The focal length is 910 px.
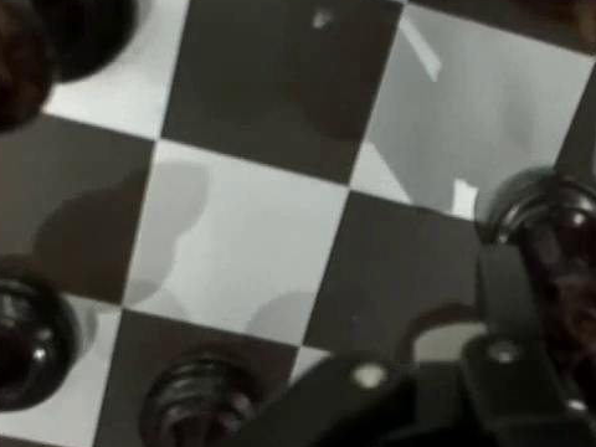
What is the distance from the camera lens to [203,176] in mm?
191

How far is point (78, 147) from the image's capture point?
0.626 ft

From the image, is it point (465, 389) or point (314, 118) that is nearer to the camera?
point (465, 389)

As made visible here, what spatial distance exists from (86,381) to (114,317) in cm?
1.9

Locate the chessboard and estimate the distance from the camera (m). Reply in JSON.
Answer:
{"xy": [283, 63], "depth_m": 0.180}

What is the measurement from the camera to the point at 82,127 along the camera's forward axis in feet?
0.62

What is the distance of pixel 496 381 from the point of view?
11.6 centimetres

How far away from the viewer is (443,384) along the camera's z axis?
0.12 meters

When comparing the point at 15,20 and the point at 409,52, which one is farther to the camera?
the point at 409,52

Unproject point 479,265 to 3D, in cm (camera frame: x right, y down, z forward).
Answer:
(3.2, 0.7, 15.6)

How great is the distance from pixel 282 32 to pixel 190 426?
8.5 cm

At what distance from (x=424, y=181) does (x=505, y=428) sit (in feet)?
0.31

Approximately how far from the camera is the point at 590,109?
178 millimetres

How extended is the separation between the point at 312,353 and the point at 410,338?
0.02 m

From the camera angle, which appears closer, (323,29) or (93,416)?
(323,29)

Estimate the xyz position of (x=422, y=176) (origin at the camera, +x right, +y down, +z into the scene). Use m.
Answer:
(0.026, -0.010, 0.188)

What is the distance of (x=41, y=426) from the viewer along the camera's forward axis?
0.721 feet

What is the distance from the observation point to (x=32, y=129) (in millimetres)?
190
